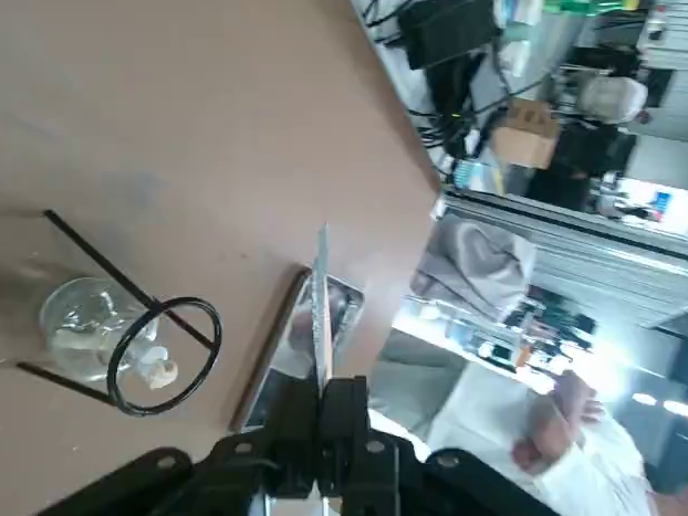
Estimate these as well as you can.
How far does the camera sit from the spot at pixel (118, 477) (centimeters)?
8.8 centimeters

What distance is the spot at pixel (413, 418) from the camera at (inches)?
44.3 inches

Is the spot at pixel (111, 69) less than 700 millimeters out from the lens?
yep

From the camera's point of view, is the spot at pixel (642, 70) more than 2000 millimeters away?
yep

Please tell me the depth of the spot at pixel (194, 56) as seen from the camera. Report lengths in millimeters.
359 millimeters

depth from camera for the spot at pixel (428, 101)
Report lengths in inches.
29.6 inches

